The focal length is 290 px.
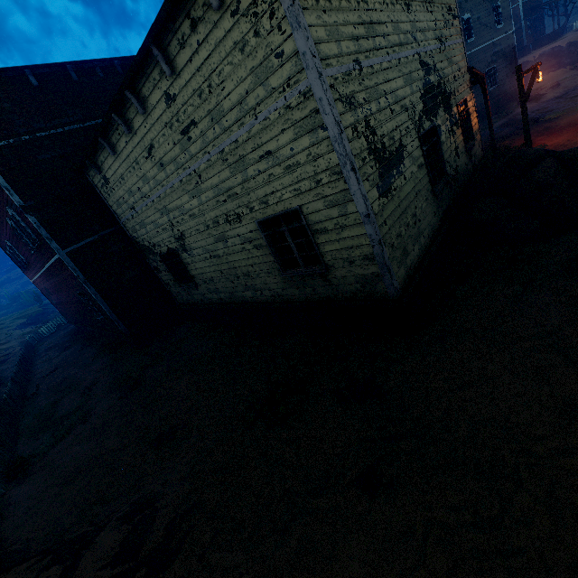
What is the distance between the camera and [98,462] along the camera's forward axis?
23.8 ft

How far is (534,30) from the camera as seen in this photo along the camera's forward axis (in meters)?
33.0

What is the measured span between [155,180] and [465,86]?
1090 cm

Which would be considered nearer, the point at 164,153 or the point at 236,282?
the point at 164,153

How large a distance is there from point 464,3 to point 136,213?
27.6m

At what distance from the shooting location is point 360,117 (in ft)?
16.4

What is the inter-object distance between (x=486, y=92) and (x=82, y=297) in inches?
784

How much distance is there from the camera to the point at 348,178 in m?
4.81

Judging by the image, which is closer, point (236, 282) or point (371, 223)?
point (371, 223)

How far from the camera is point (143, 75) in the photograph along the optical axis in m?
6.15

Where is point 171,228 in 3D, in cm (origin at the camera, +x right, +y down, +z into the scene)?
(-379, -196, 930)

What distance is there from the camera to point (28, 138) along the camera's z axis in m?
10.6

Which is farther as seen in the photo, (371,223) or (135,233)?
(135,233)

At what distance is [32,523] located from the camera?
636 centimetres

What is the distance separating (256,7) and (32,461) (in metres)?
12.6

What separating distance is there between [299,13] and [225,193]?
12.0ft

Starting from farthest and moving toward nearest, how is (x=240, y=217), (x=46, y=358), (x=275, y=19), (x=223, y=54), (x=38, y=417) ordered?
(x=46, y=358) → (x=38, y=417) → (x=240, y=217) → (x=223, y=54) → (x=275, y=19)

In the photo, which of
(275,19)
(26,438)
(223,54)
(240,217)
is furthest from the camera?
(26,438)

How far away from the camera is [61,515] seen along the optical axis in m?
6.27

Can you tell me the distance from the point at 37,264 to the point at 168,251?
10984 mm

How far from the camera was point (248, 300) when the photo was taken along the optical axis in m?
9.06

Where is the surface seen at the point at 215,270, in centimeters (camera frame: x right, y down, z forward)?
(-234, -59, 919)

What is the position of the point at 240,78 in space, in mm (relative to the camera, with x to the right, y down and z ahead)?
(-821, -3583, 4910)
